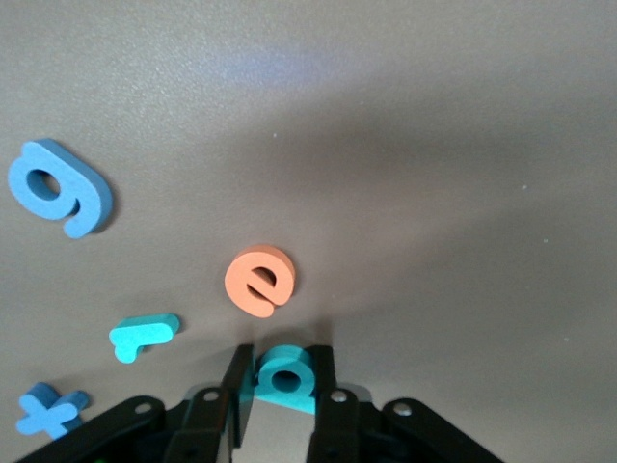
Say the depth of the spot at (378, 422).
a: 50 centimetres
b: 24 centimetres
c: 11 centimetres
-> c: 11 centimetres
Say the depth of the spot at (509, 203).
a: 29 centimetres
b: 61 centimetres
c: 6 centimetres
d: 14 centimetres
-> d: 14 centimetres
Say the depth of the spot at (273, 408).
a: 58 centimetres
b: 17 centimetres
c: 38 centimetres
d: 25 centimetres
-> b: 17 centimetres
